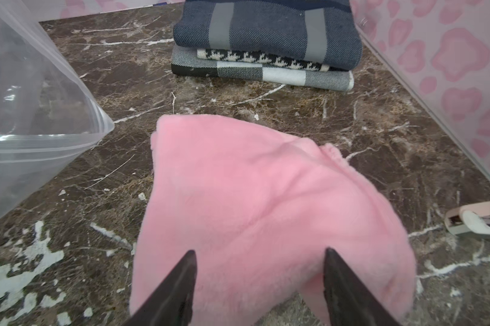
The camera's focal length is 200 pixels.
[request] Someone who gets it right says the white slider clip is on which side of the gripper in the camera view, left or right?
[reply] right
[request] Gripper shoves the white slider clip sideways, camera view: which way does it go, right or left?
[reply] right
